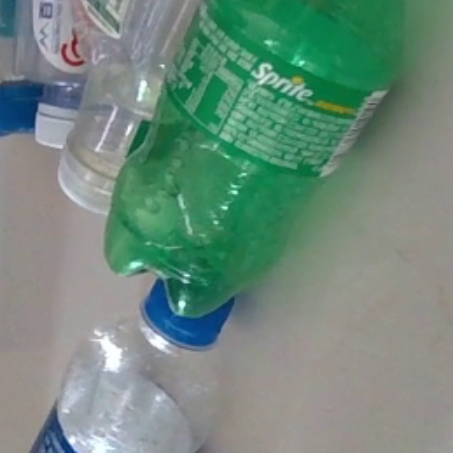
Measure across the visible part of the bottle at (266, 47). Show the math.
Physical size ≈ 5.5 cm
Endpoints: (201, 7), (372, 113)
Size in the image = √((372 - 201)² + (113 - 7)²) = 201 px
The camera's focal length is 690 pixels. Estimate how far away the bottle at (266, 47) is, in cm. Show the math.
Distance = focal length · physical size / size in the image = 690 · 5.5 / 201 = 18.9 cm
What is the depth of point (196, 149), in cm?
19.5
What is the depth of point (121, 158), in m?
0.260
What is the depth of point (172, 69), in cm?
20.2
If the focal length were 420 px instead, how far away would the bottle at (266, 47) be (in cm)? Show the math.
Distance = focal length · physical size / size in the image = 420 · 5.5 / 201 = 11.5 cm
